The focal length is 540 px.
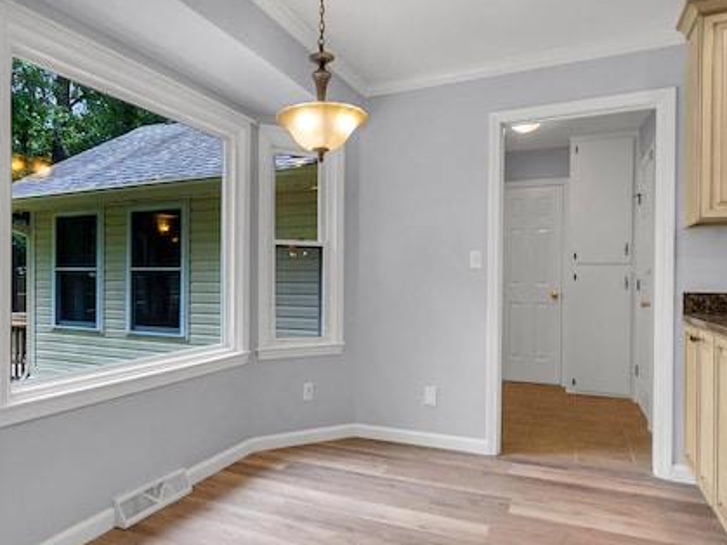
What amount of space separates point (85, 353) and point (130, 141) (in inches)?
47.9

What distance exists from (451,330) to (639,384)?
7.67 feet

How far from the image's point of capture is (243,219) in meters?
3.39

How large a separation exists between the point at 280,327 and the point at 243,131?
4.43 feet

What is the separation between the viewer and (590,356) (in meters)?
5.64

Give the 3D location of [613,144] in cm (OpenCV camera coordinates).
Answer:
(230, -120, 542)

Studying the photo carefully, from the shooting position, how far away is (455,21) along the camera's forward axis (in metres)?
3.07

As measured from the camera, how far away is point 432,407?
3.84 m

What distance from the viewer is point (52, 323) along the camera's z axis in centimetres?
258

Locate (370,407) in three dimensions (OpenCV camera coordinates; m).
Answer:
(0.03, 0.98, 3.98)

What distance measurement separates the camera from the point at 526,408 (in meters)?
4.99

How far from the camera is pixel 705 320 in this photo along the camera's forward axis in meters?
2.93

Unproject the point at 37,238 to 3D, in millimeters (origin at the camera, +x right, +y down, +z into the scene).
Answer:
(-1563, -162, 2386)

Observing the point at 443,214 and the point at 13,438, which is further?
the point at 443,214

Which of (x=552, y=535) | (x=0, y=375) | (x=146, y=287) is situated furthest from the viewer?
(x=146, y=287)

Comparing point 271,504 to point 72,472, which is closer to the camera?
point 72,472

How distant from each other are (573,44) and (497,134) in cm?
66

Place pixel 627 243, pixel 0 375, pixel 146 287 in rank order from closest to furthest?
pixel 0 375
pixel 146 287
pixel 627 243

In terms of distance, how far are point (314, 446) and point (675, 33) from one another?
331cm

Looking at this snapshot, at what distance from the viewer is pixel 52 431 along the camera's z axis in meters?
2.07

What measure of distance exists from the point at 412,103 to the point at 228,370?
2.23 m

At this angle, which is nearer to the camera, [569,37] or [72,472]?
[72,472]

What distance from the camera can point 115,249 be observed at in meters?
3.20
